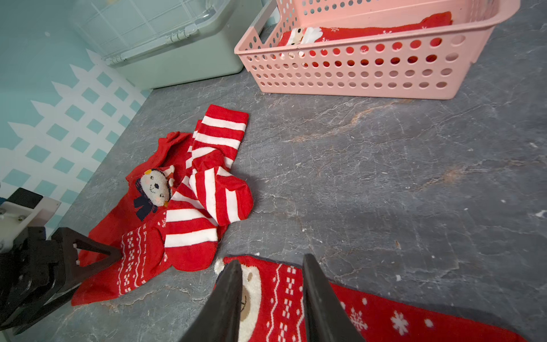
how far left-right is the Santa sock at (211, 201) relative to the hand
A rough figure will do.
=> Left: 76mm
How much further along its pointing direction must the tool tip go to reach the level of the Santa sock at (211, 201)? A rough figure will do.
=> 141mm
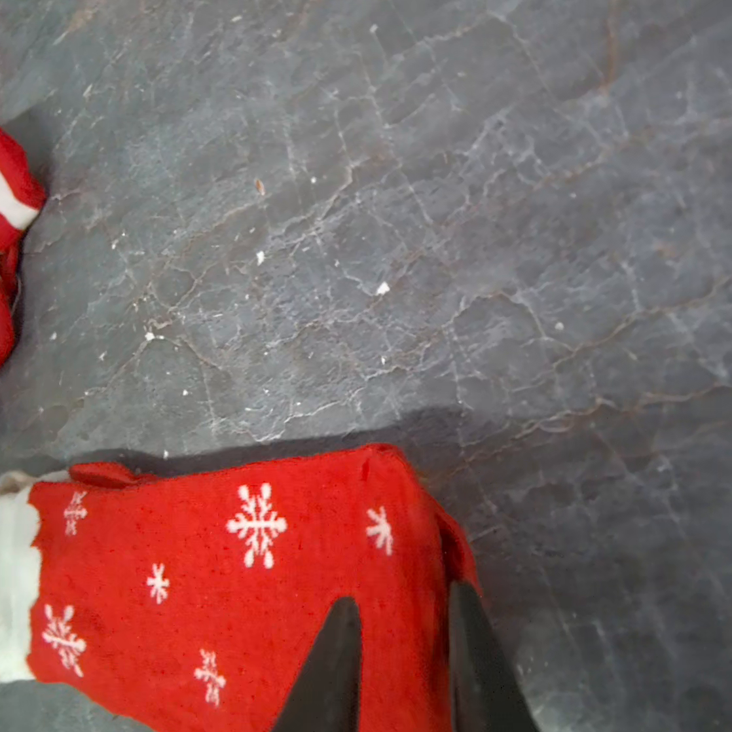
how far left-right is the Santa sock at (156, 593) relative to the hand
A rough figure will do.
=> Left: 78mm
How much further along its pointing direction must the tool tip go to reach the level of the Santa sock at (156, 593)? A rough figure will do.
=> 35mm
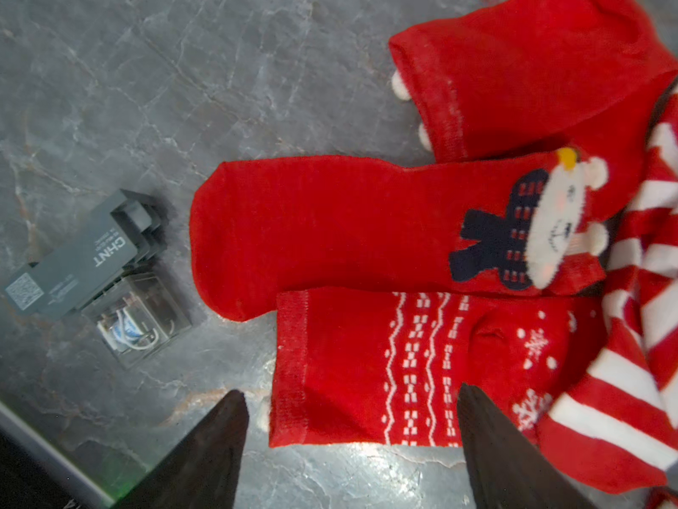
how far left-right is the Santa sock at (525, 76) relative to the hand
A rough figure will do.
=> Right: 93mm
How much further along its pointing direction must the tool tip go to reach the level of the snowflake sock at (378, 356)? A rough figure will do.
=> 47mm
